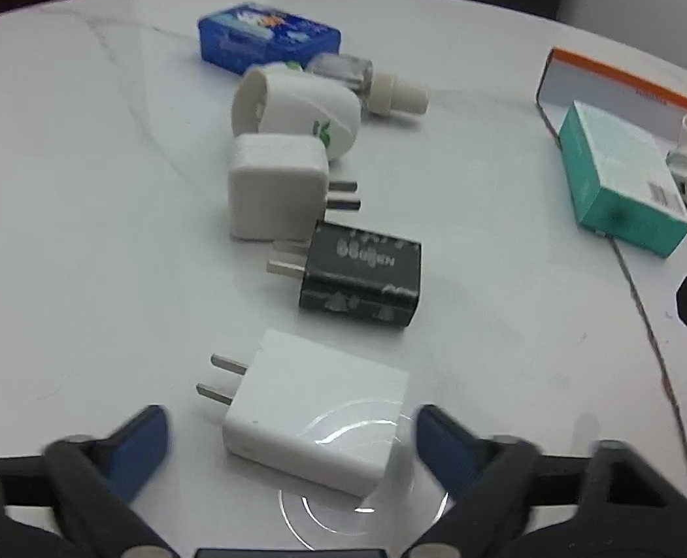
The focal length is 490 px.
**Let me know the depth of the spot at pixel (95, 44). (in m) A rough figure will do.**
0.33 m

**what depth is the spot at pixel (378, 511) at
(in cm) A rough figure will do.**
15 cm

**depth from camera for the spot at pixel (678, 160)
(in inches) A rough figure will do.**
11 in

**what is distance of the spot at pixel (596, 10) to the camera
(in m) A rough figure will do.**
1.13 m

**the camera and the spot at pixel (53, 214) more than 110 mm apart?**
yes

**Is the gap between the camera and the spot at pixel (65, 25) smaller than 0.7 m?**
yes

